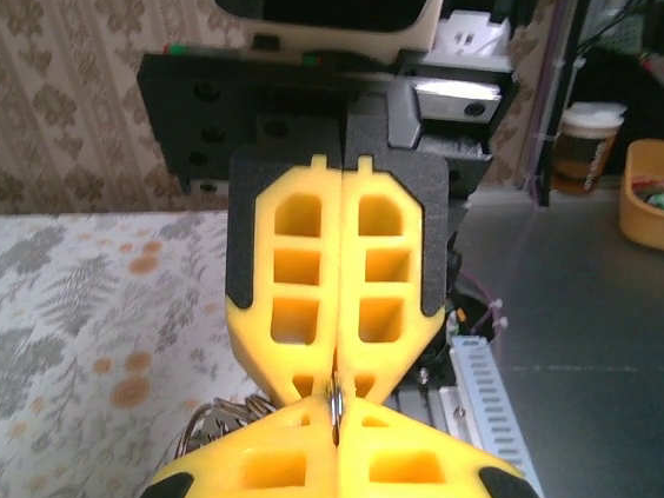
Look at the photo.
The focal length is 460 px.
- How far from the camera would you say the point at (256, 192) is?
Options: 23 cm | 11 cm
- 11 cm
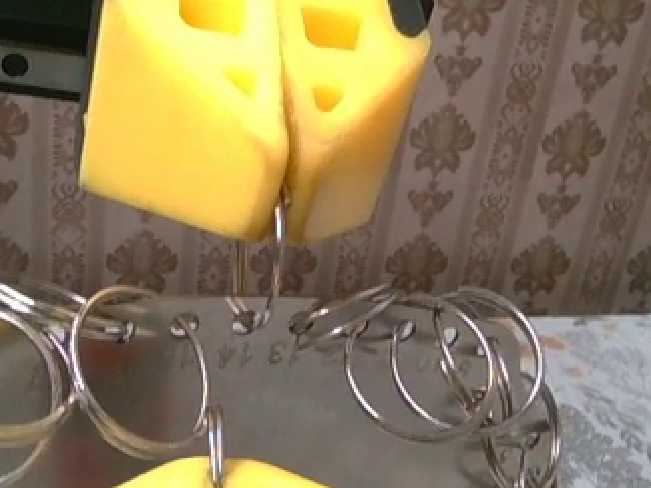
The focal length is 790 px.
- How far from the camera would you say the point at (637, 117) is?
Options: 39 cm | 84 cm
- 84 cm
